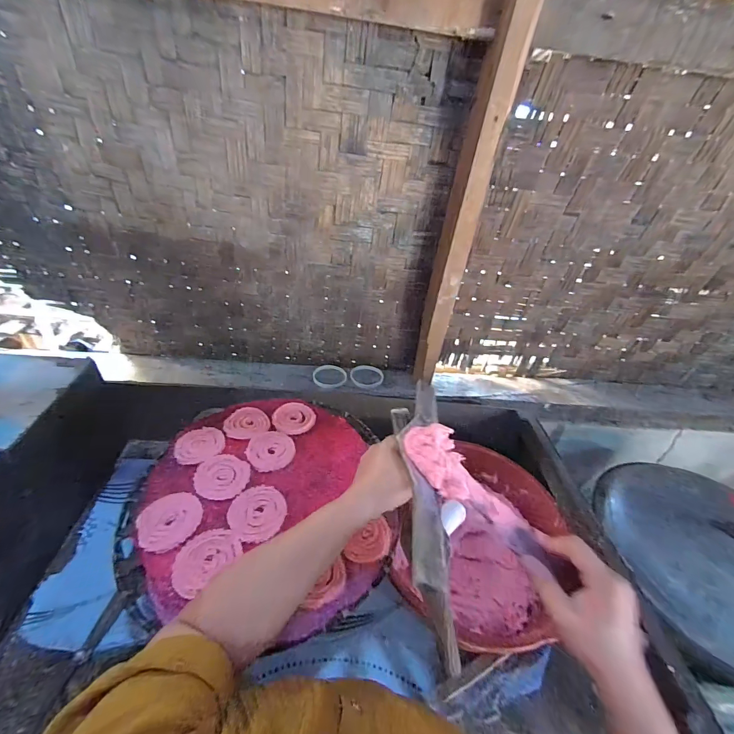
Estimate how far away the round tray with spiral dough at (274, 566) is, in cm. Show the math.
Endpoints: (394, 440), (229, 656)
Physical size ~ 42.3 cm
Size in pixels = sqrt((394 - 229)**2 + (656 - 440)**2) = 272 px
Focal length ~ 350 px
Depth = focal length * physical size / size in pixels = 350 * 42.3 / 272 = 54.4 cm
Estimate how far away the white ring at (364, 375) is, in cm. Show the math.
Endpoints: (349, 377), (384, 377)
Physical size ~ 9.5 cm
Size in pixels = 384 - 349 = 35 px
Depth = focal length * physical size / size in pixels = 350 * 9.5 / 35 = 95.0 cm
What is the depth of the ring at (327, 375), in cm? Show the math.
Endpoints: (311, 376), (347, 376)
Physical size ~ 9.7 cm
Size in pixels = 347 - 311 = 36 px
Depth = focal length * physical size / size in pixels = 350 * 9.7 / 36 = 94.3 cm
